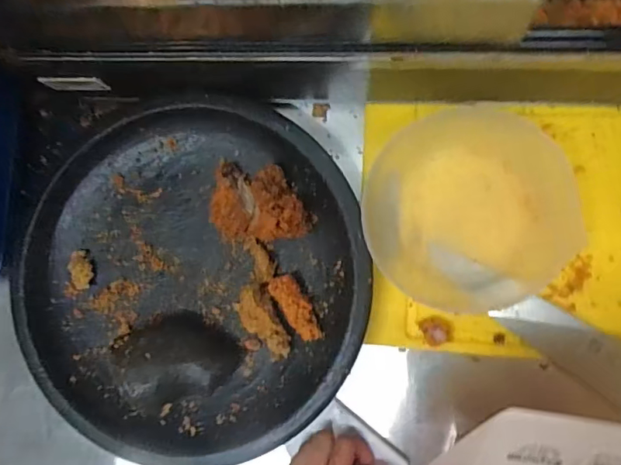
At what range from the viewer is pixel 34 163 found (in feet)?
1.986

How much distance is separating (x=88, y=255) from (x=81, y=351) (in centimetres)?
9.6

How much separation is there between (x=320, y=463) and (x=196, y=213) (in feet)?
0.886

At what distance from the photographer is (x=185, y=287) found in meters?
0.513

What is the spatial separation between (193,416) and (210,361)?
56 millimetres

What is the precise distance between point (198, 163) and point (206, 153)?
0.043 ft

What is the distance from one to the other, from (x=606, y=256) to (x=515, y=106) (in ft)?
0.521

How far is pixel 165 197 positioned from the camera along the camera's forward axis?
0.519m

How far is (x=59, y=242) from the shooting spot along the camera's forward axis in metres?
0.519

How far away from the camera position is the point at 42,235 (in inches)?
20.25

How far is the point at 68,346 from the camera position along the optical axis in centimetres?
50.8

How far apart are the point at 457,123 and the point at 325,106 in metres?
0.135

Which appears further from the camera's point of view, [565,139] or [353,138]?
[353,138]

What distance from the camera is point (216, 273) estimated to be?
51.1cm

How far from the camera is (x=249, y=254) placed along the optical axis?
501 mm

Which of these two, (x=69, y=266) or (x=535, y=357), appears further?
(x=69, y=266)

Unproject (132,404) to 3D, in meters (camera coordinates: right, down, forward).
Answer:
(-0.156, 0.152, 0.450)

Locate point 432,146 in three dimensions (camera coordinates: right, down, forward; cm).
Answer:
(11.2, -7.9, 46.8)

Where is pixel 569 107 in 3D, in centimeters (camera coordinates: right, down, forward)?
(24.0, -11.6, 47.1)

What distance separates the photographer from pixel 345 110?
0.519m
